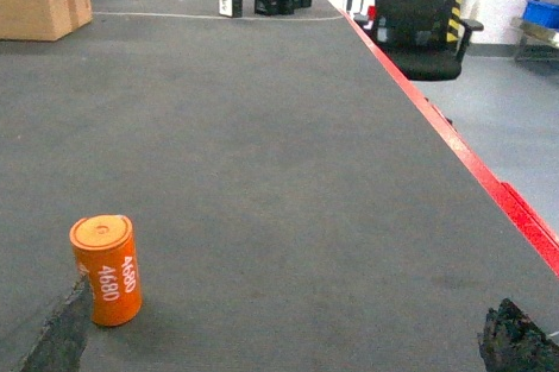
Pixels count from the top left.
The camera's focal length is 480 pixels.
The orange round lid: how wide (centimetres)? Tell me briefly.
Around 4.2 centimetres across.

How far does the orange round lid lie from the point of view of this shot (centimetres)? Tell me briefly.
I'd estimate 34.5 centimetres.

